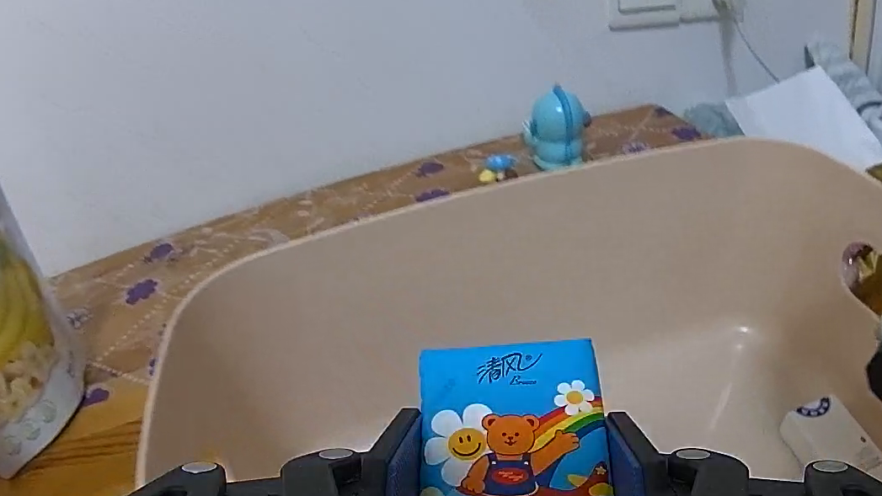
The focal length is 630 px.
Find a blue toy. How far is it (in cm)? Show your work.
Position in the image: (552, 132)
Endpoints: (527, 122), (581, 134)
Size in the image = sqrt((581 - 527)**2 + (134 - 122)**2) = 55 px
Real size ~ 4.5 cm
Distance from the camera = focal length * real size / size in the image = 630 * 4.5 / 55 = 51.5 cm
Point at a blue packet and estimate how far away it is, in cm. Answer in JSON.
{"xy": [515, 470], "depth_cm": 12.9}
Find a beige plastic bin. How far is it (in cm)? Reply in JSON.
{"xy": [697, 261], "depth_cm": 31.7}
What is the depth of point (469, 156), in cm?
56.2
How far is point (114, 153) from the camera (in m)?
0.444
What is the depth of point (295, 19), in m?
0.458
